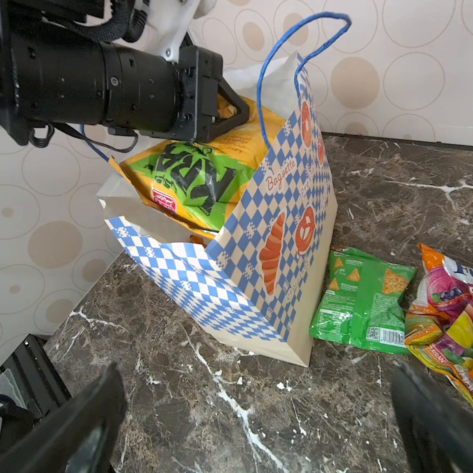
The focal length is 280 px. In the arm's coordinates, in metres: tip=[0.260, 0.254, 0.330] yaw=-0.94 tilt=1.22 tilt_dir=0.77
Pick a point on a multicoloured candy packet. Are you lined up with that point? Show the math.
Multicoloured candy packet: pixel (451, 314)
Where the gripper would land if it went straight down: (354, 452)
Gap right in the picture ~ 0.144 m
Gap up in the picture ~ 0.117 m
Picture right, in the arm's axes = (cos(yaw), sin(yaw)) = (cos(-0.94), sin(-0.94)) = (0.590, -0.808)
Picture up, in the arm's axes = (-sin(yaw), cos(yaw)) = (0.808, 0.590)
Move = gap right * picture right + gap up * picture up = 0.144 * (0.590, -0.808) + 0.117 * (0.808, 0.590) = (0.179, -0.047) m
Goal = tip + move = (0.260, 0.254) + (0.179, -0.047) = (0.439, 0.207) m
Distance to move = sqrt(0.179**2 + (-0.047)**2) = 0.185 m
Lined up (within 0.02 m)? 0.185 >= 0.02, so no
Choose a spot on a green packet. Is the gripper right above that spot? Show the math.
Green packet: pixel (357, 319)
Where the gripper would land if it went straight down: (354, 452)
Gap right in the picture ~ 0.036 m
Gap up in the picture ~ 0.126 m
Picture right, in the arm's axes = (cos(yaw), sin(yaw)) = (cos(-0.94), sin(-0.94)) = (0.590, -0.808)
Picture up, in the arm's axes = (-sin(yaw), cos(yaw)) = (0.808, 0.590)
Move = gap right * picture right + gap up * picture up = 0.036 * (0.590, -0.808) + 0.126 * (0.808, 0.590) = (0.123, 0.045) m
Goal = tip + move = (0.260, 0.254) + (0.123, 0.045) = (0.383, 0.299) m
Distance to move = sqrt(0.123**2 + 0.045**2) = 0.131 m
Lined up (within 0.02 m)? 0.131 >= 0.02, so no
